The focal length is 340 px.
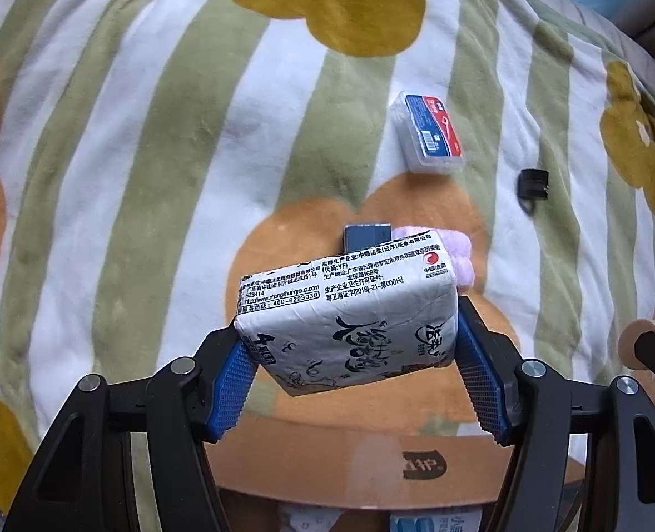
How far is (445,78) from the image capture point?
32.4 cm

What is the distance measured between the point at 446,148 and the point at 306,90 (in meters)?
0.145

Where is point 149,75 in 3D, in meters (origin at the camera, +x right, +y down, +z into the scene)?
(-0.178, -0.174, 0.258)

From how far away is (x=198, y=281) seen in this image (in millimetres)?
280

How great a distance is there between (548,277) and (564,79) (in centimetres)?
30.7

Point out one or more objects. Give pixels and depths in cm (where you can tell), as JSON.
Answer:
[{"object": "open cardboard box", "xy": [337, 475]}, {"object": "white tissue pack", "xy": [348, 313], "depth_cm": 9.0}]

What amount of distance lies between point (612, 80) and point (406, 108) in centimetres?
44.8

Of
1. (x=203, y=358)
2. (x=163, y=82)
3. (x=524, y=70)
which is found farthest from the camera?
(x=524, y=70)

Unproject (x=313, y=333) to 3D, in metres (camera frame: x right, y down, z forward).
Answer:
(-0.004, 0.019, 0.094)

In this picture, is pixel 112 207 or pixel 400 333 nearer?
pixel 400 333

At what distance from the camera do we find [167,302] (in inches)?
10.74

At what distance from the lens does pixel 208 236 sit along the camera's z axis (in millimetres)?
284

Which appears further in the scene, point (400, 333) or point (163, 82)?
point (163, 82)

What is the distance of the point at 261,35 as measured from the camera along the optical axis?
28.3 centimetres

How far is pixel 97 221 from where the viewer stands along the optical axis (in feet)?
0.854

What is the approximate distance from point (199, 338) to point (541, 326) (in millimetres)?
350

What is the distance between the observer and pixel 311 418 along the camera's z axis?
11.08 inches

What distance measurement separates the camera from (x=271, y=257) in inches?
11.58
